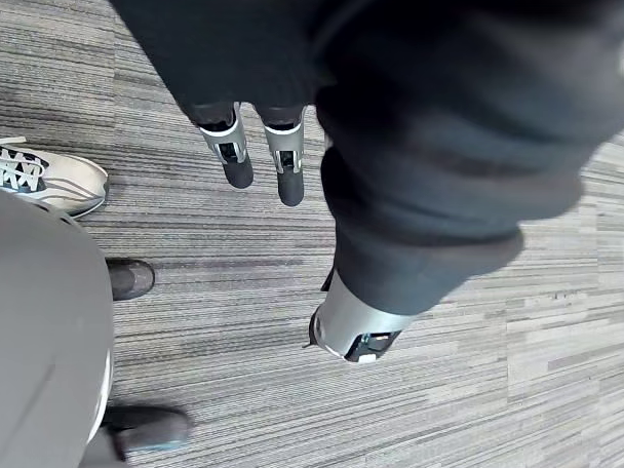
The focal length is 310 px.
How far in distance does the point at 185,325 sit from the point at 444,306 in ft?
1.981

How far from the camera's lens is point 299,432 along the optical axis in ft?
2.044

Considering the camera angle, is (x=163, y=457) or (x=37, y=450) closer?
(x=37, y=450)

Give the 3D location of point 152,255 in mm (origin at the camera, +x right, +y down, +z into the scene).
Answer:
(-270, 37, 538)

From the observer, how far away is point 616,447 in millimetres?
1097

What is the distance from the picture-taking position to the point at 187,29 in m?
0.073

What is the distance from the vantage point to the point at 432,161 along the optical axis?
6.4cm

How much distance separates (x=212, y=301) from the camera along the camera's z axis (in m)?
0.570

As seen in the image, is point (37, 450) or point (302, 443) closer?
point (37, 450)

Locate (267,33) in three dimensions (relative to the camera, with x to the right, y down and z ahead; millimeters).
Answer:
(-10, -46, 73)

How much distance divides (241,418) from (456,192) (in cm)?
64.8

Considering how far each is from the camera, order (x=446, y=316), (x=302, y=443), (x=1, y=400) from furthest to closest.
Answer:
(x=446, y=316), (x=302, y=443), (x=1, y=400)

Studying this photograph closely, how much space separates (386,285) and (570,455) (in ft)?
4.648

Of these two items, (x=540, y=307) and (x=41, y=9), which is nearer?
(x=41, y=9)

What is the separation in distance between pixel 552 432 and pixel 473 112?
1322 millimetres

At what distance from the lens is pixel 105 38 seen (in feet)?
1.713

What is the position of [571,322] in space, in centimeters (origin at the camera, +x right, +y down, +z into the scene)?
(85.4, 29.3, 97.6)

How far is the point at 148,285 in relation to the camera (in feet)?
1.743

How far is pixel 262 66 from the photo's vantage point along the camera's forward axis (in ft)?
0.274

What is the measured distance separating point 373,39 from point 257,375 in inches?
24.69

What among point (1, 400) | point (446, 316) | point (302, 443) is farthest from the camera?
point (446, 316)

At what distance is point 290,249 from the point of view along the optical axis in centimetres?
62.3

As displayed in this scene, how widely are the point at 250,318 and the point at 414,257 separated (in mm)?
553
